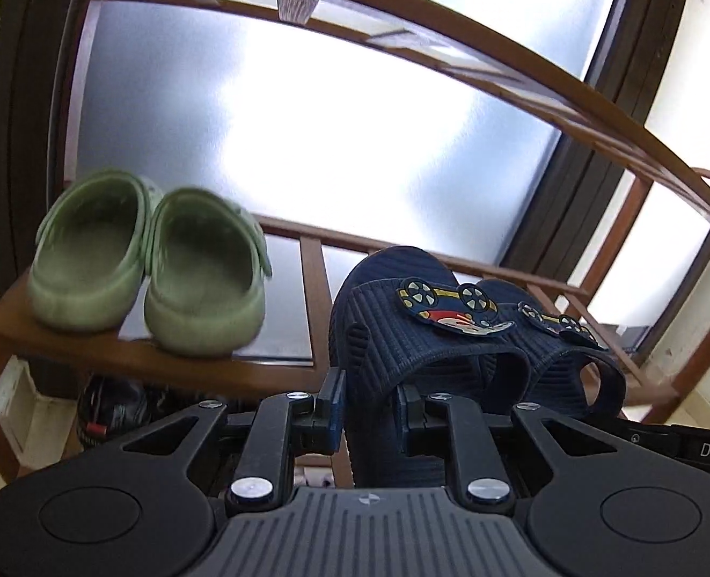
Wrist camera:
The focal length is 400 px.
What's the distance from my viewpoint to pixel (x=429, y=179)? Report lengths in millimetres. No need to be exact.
Around 586 mm.
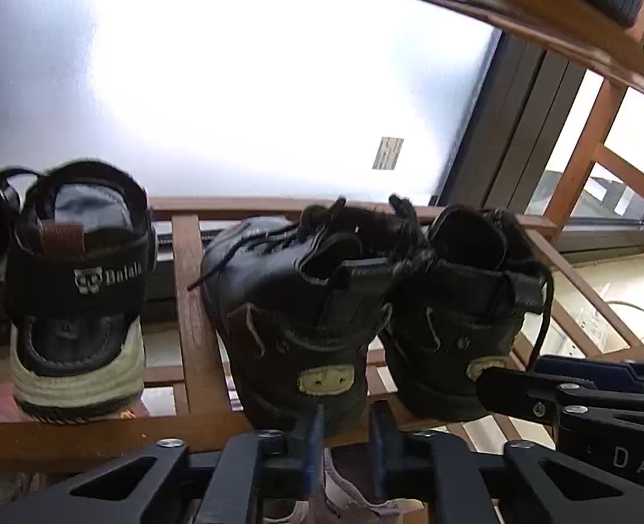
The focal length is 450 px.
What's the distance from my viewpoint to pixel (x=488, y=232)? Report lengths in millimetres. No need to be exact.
Around 207 mm.
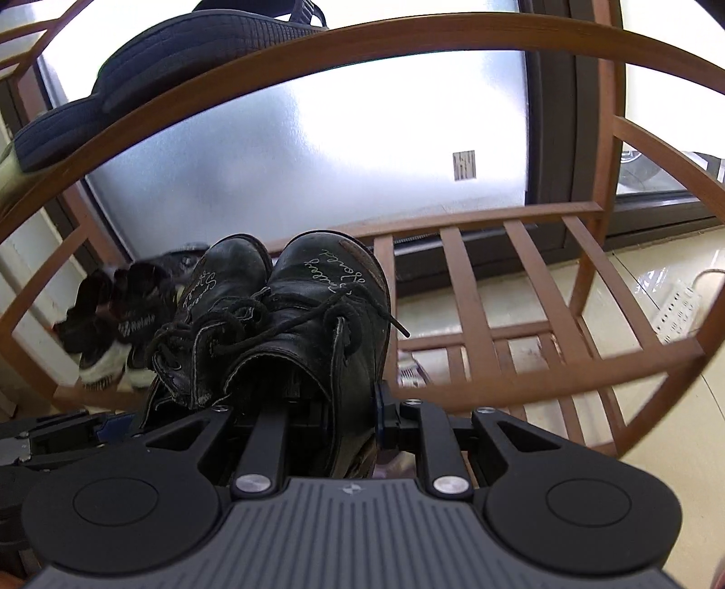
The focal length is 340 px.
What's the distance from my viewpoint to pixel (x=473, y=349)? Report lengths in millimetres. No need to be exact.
Around 230 mm.
